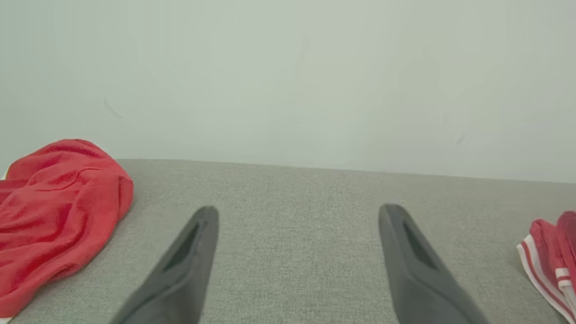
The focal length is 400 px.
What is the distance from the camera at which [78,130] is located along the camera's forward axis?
2.215 feet

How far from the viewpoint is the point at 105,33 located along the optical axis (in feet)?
2.045

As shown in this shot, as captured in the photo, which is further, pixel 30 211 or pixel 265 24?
pixel 265 24

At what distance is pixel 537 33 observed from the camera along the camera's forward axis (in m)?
0.589

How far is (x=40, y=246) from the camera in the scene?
0.291 m

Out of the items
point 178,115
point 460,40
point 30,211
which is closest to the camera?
point 30,211

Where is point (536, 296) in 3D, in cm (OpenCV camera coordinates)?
(18.5, 9.9, 27.4)

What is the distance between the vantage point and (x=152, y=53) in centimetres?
63.0

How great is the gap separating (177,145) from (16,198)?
35.3 centimetres

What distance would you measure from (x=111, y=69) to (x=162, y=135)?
12.7 centimetres

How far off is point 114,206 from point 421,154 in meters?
0.492

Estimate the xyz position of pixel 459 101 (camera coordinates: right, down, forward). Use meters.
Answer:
(0.273, -0.095, 0.628)

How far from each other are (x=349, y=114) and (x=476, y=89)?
0.660 ft

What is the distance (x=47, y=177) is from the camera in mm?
395

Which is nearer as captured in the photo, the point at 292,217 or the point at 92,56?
the point at 292,217

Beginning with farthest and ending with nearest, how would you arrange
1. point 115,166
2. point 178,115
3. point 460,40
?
1. point 178,115
2. point 460,40
3. point 115,166

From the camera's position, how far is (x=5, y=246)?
0.290 metres

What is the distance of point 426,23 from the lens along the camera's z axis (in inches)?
23.41

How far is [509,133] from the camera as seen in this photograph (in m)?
0.640

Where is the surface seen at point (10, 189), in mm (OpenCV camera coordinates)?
(-287, 28, 400)

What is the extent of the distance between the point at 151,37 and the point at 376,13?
341mm

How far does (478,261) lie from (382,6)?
0.417 m

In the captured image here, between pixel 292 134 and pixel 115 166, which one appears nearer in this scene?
pixel 115 166
